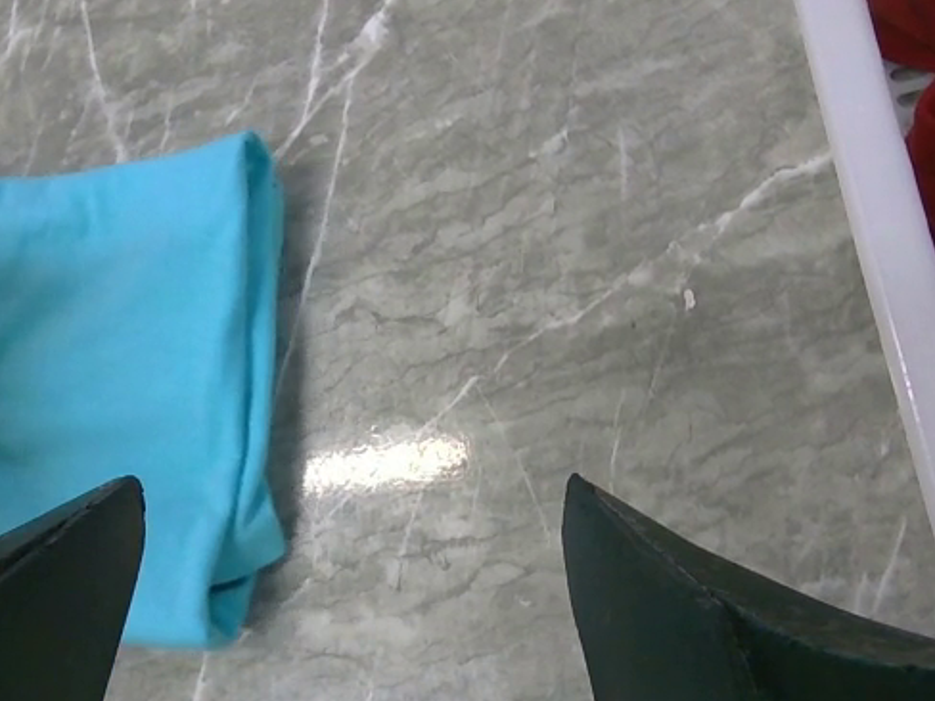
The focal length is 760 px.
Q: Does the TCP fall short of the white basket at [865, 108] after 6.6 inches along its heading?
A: no
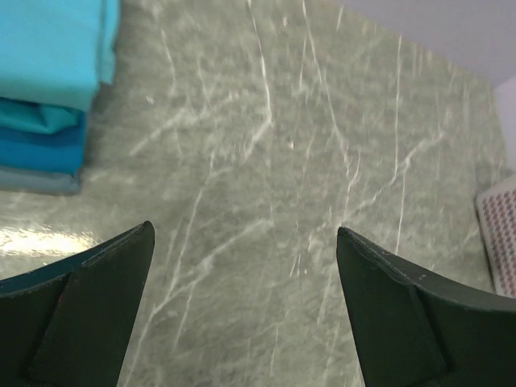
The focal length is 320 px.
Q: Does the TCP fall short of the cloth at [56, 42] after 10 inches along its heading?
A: no
